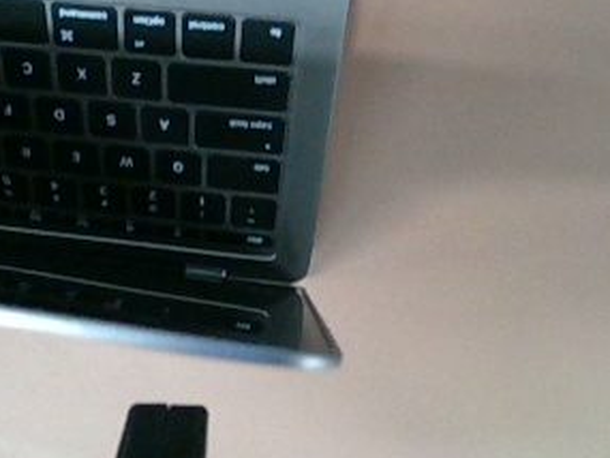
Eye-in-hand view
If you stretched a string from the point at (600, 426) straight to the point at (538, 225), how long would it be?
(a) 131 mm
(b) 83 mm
a
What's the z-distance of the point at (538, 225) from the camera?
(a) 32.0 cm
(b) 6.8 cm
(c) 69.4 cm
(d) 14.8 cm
a
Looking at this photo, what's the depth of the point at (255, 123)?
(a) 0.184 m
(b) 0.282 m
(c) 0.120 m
b
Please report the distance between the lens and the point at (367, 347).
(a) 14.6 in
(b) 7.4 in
a
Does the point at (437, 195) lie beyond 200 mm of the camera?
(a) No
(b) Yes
b
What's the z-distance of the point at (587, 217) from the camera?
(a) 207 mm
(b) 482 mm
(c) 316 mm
c
